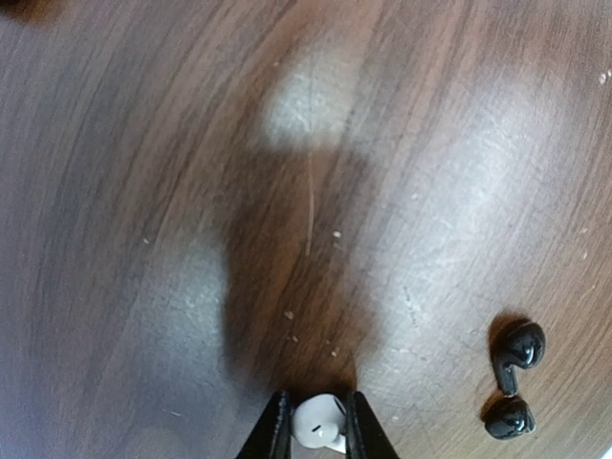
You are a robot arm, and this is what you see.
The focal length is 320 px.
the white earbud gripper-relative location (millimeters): 1 to the right / 0 down / 6 back
